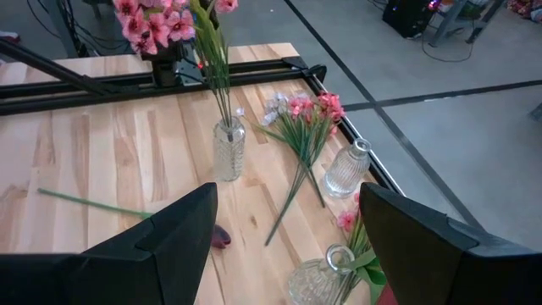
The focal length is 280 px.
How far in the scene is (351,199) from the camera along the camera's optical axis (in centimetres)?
54.1

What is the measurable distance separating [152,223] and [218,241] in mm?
378

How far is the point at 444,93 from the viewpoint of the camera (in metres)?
2.403

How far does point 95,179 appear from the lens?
1.615 ft

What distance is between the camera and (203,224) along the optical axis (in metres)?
0.088

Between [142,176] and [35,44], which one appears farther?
[35,44]

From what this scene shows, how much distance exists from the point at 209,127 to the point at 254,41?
215.2cm

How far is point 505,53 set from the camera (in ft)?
10.121

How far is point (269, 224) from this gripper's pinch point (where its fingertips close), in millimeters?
393

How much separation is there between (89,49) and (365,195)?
200.8cm

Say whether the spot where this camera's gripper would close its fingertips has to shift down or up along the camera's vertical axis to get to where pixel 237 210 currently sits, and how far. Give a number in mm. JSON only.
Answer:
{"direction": "down", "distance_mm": 90}

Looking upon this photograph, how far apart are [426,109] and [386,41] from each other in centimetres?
107.8

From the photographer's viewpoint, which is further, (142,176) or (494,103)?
(494,103)

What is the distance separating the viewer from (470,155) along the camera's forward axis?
1.940m

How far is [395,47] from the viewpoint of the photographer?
9.333 feet

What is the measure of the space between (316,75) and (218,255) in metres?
0.547

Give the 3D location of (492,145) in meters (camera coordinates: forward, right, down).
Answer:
(2.047, 1.675, -0.032)

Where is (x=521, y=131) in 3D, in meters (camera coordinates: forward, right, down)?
(2.200, 2.033, -0.143)

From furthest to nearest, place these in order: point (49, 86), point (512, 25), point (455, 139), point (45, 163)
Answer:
point (512, 25) → point (455, 139) → point (49, 86) → point (45, 163)

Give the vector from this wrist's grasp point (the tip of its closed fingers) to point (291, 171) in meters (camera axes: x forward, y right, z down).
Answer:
(0.455, 0.035, 0.026)

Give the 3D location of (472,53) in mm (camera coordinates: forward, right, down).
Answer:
(2975, 2213, -1045)

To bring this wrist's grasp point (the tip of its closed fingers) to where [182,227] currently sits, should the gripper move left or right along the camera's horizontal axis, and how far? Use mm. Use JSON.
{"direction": "left", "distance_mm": 33}

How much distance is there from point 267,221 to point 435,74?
2755 mm

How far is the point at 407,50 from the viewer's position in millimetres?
2828

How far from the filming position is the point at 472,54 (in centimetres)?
296.1

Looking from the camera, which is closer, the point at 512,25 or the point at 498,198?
the point at 498,198

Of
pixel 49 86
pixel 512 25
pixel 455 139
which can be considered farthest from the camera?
pixel 512 25
